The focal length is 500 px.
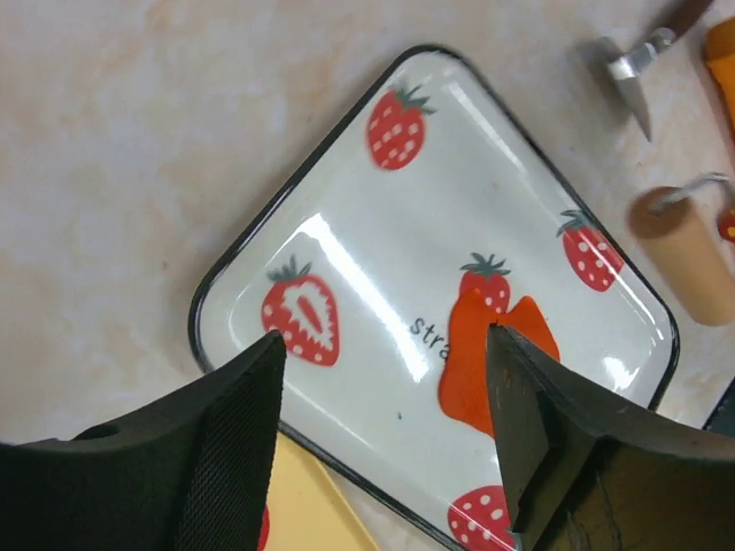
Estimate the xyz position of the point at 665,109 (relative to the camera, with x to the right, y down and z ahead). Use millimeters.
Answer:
(279, -155, 446)

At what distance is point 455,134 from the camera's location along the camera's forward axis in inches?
13.93

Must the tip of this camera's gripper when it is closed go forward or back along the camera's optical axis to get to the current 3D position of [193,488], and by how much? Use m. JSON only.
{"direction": "back", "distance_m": 0.074}

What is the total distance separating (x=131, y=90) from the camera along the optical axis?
0.279 meters

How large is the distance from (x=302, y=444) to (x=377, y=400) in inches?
2.19

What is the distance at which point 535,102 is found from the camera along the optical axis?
387 mm

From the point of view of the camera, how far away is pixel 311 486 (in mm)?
308

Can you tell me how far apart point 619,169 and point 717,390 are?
0.244 meters

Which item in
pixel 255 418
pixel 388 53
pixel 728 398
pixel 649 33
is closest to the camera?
pixel 255 418

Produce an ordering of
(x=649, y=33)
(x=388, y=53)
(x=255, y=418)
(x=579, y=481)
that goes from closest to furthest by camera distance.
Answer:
(x=579, y=481)
(x=255, y=418)
(x=388, y=53)
(x=649, y=33)

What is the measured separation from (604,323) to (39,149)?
40.8cm

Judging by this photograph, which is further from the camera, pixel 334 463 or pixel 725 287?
pixel 725 287

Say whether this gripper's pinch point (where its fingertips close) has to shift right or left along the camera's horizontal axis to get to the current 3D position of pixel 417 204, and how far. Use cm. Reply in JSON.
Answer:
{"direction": "right", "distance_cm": 2.7}

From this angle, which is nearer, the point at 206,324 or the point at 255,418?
the point at 255,418

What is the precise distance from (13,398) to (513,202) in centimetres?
33.3

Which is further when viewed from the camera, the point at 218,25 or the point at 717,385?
the point at 717,385

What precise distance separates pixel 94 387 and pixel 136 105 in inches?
6.09

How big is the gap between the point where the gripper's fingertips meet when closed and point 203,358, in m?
0.169

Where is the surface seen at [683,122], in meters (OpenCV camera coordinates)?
(0.304, -0.147, 0.456)

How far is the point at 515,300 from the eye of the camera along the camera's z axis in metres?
0.371

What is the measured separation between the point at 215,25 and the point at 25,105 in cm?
11.0

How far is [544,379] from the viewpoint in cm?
10.5

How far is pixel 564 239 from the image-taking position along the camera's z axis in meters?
0.391

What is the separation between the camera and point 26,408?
0.842 ft

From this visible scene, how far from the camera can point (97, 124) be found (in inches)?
10.70

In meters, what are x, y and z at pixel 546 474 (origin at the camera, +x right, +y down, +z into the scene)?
(0.034, 0.038, 0.092)

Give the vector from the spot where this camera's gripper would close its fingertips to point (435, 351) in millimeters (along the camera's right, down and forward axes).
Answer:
(40, 34, 194)
